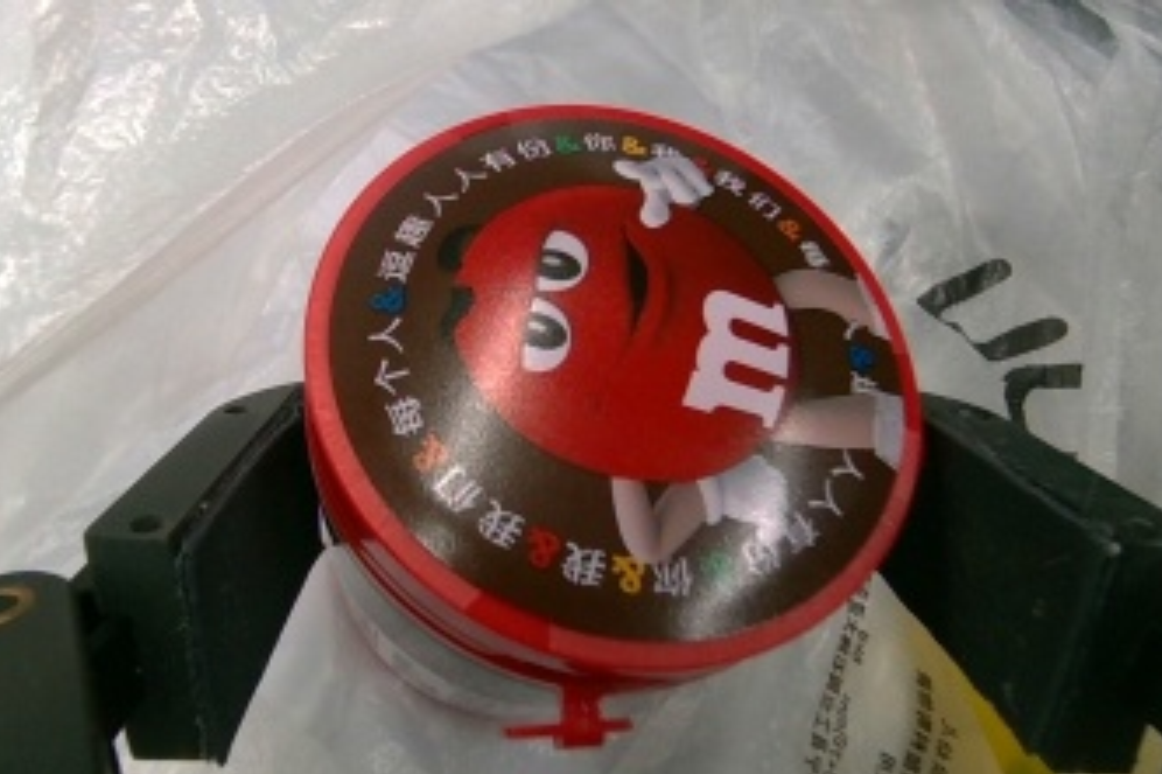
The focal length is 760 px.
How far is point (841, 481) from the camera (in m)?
0.073
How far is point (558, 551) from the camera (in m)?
0.065
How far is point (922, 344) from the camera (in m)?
0.158
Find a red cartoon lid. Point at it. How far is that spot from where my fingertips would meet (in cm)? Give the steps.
Where the fingertips would meet: at (583, 463), depth: about 11.2 cm
Red cartoon lid: at (614, 383), depth: about 7.1 cm
Ahead = object depth - fingertip depth = 7.1 - 11.2 = -4.1 cm
Right of the fingertips: about -0.1 cm
Down from the fingertips: about -1.0 cm
Straight-line distance = sqrt(ahead^2 + right^2 + down^2) = sqrt((-4.1)^2 + (-0.1)^2 + (-1.0)^2) = 4.2 cm
